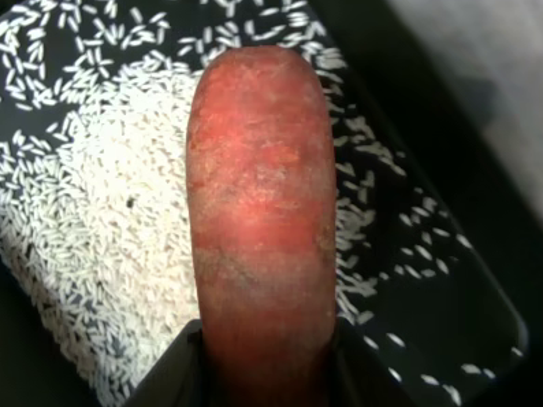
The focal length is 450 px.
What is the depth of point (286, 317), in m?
0.077
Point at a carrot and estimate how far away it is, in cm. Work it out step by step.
Position in the image: (261, 171)
Opposite edges: (192, 239), (333, 239)
Span in the image = 333 - 192 = 141 px
Actual span: about 2.6 cm
Distance = focal length * actual span / span in the image = 450 * 2.6 / 141 = 8.3 cm
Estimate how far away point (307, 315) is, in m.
0.079
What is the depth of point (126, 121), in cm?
18.6
